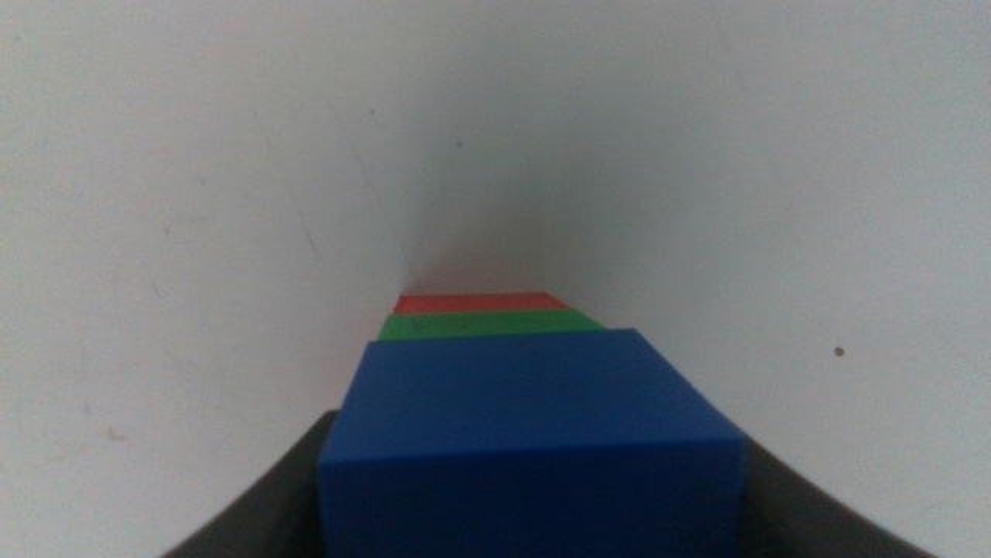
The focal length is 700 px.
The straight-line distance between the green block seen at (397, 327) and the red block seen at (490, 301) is 4.5 centimeters.
